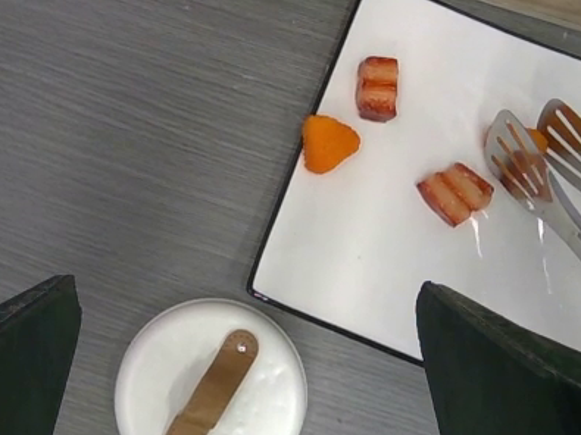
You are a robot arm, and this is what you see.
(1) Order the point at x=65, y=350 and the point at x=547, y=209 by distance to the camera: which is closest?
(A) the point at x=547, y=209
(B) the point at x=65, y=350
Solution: (B)
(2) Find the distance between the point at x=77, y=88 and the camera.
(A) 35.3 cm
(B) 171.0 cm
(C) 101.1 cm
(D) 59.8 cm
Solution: (A)
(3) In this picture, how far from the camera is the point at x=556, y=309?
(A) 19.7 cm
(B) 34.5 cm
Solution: (B)
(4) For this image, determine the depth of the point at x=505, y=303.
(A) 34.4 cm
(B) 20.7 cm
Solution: (A)
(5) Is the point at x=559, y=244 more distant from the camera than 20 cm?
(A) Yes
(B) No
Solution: (A)
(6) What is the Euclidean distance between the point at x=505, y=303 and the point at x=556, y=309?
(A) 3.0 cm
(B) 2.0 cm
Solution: (A)
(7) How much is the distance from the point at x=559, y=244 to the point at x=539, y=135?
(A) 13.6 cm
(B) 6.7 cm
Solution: (B)
